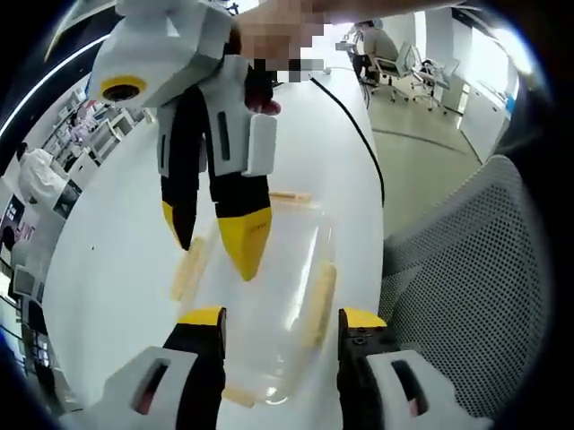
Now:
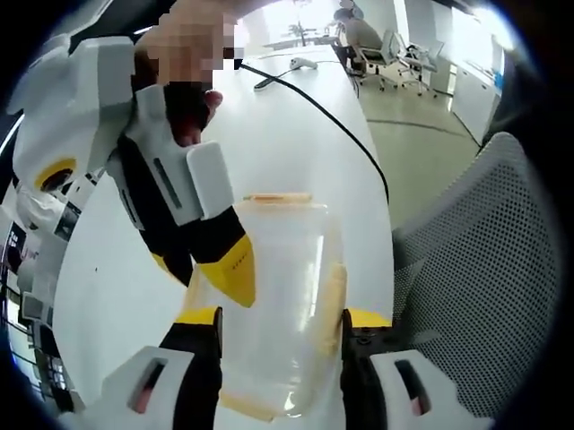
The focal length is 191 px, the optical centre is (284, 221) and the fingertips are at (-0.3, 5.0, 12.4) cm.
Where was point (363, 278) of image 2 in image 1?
[352, 280]
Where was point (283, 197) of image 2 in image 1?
[284, 195]
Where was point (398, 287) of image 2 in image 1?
[385, 293]
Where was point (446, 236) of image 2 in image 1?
[434, 248]
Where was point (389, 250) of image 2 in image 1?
[379, 256]
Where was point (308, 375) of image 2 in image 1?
[291, 367]
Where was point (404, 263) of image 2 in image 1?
[393, 271]
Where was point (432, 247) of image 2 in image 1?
[421, 258]
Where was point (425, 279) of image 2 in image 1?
[414, 286]
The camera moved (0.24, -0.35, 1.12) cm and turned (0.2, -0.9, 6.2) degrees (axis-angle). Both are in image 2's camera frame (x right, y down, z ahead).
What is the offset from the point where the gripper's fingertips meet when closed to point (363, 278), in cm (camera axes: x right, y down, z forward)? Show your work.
Match in image 1: (352, 280)
Lens distortion: small
Without the rotation = (352, 280) rotated by (-0.2, 0.9, -6.2) degrees = (362, 273)
Shift in y = 273 − 278 = -5 px, too small to triangulate
Depth by eye ≈ 18.1 cm
Right of the camera ≈ 8.3 cm
Down from the camera ≈ 5.9 cm
From the fingertips = (right, down, depth) − fingertips = (8.3, 5.9, 18.1) − (-0.3, 5.0, 12.4) = (8.6, 0.9, 5.7) cm
Is that point where the fingertips would close? no
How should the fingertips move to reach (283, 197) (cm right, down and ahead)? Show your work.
Match in image 1: (284, 195)
Lens distortion: small
Without the rotation = (284, 195) rotated by (-0.2, 0.9, -6.2) degrees = (284, 196)
Shift in x = 284 − 283 = 1 px, too small to triangulate
Depth by eye ≈ 16.1 cm
Right of the camera = (x − centre x) × depth / focal length = (283 − 284) × 16.1 / 191 = -0.1 cm
Down from the camera = (y − centre y) × depth / focal length = (197 − 221) × 16.1 / 191 = -2.0 cm
From the fingertips = (right, down, depth) − fingertips = (-0.1, -2.0, 16.1) − (-0.3, 5.0, 12.4) = (0.2, -7.0, 3.7) cm
Is that point where the fingertips would close? no
